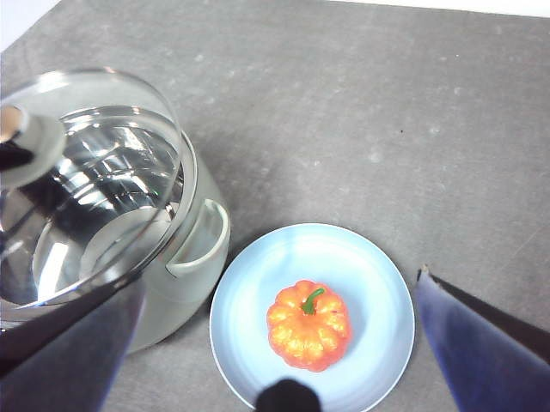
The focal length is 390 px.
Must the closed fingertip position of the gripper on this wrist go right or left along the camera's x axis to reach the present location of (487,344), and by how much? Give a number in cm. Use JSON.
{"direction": "right", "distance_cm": 5.0}

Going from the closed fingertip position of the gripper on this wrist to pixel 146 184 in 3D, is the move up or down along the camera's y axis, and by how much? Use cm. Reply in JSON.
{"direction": "up", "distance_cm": 5.0}

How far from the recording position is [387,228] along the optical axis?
1.459 feet

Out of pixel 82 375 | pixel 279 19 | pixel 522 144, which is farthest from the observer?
pixel 279 19

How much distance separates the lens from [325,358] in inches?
13.16

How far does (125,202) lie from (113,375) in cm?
39.5

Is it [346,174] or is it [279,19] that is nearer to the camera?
[346,174]

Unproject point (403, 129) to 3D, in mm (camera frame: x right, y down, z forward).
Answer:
(163, -102, 520)

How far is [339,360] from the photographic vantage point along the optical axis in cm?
37.3

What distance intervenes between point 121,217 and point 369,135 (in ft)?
1.109

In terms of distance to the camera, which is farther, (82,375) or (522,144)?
(522,144)

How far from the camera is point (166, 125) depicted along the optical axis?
39.3cm

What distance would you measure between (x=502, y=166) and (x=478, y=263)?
13.5 cm

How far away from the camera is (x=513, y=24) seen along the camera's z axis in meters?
0.603

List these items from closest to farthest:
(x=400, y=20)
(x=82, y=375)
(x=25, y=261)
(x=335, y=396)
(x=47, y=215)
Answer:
1. (x=82, y=375)
2. (x=335, y=396)
3. (x=25, y=261)
4. (x=47, y=215)
5. (x=400, y=20)

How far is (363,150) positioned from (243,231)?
0.624 feet

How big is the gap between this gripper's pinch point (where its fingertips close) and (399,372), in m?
0.264

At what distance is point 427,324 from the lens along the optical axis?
0.399 ft

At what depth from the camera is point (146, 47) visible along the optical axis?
0.711 meters

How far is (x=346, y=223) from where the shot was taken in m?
0.456

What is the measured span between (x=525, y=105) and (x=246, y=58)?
1.380ft

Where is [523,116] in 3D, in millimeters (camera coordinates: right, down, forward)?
(312, -115, 502)

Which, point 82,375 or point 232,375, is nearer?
point 82,375

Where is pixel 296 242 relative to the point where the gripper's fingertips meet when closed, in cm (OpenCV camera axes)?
(1.7, 1.7, 30.5)

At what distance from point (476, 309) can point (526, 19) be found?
681 millimetres

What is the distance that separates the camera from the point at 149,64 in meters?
0.680

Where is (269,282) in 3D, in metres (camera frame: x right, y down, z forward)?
(-0.014, 0.086, 0.425)
